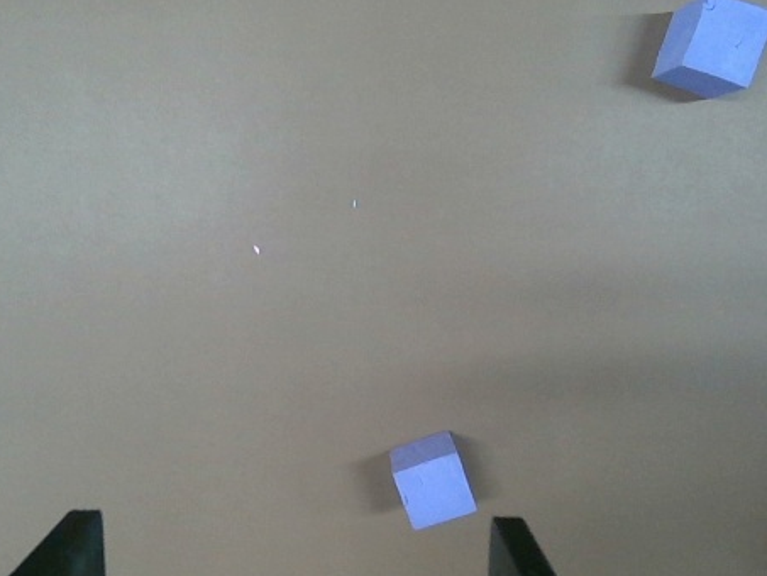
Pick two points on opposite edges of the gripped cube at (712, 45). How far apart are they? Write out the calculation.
Real size ≈ 7.9 cm
Endpoints: (667, 29), (757, 61)
Size in pixels = √((757 − 667)² + (61 − 29)²) = 96 px
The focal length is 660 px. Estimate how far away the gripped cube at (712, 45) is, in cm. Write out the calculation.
Distance from the camera = focal length × real size / size in pixels = 660 × 7.9 / 96 = 54.3 cm
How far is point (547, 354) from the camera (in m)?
0.63
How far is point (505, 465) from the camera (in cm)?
64.2
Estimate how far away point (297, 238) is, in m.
0.61
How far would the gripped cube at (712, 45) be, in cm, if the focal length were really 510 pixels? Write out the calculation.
Distance from the camera = focal length × real size / size in pixels = 510 × 7.9 / 96 = 42.0 cm
